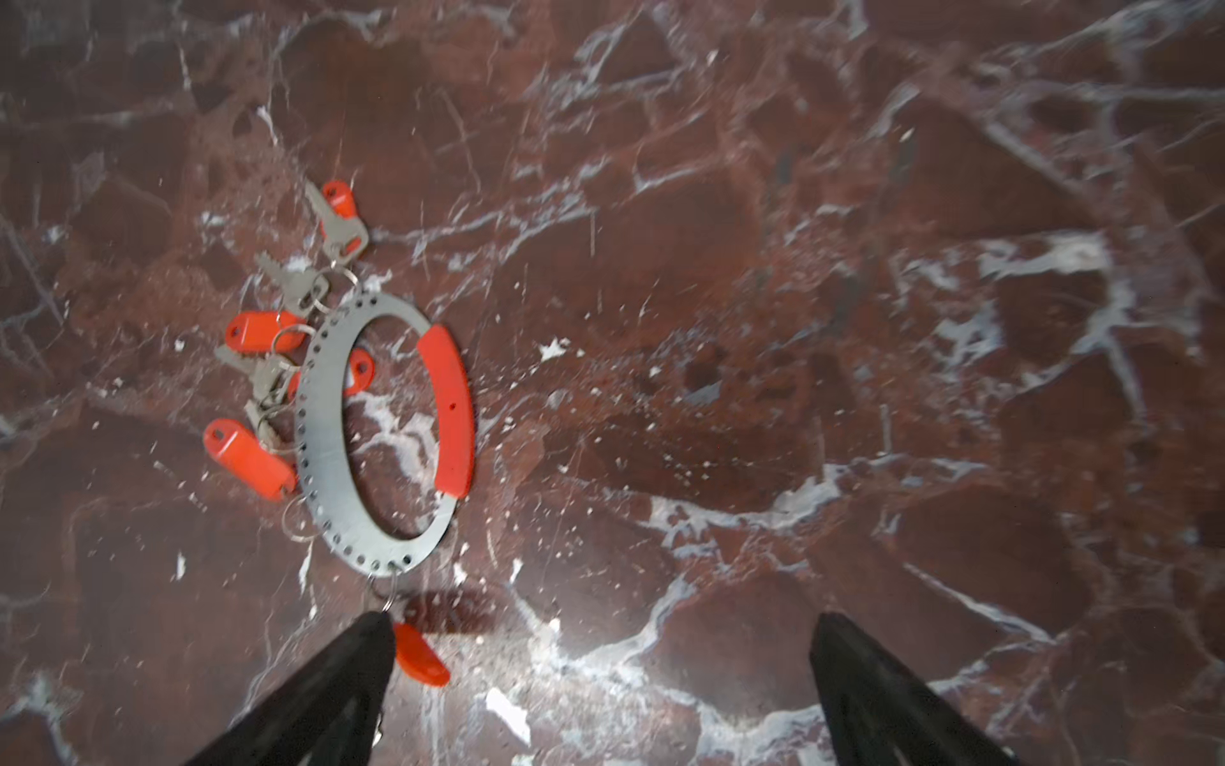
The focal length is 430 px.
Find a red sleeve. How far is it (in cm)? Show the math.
Pixel: (451, 404)
Edges: (438, 324), (461, 499)
Apparent span = √((461 - 438)² + (499 - 324)²) = 177 px
True span ≈ 8.4 cm
Depth = focal length · true span / apparent span = 430 · 8.4 / 177 = 20.4 cm
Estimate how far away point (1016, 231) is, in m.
0.193
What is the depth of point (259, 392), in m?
0.235
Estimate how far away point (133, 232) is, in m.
0.262
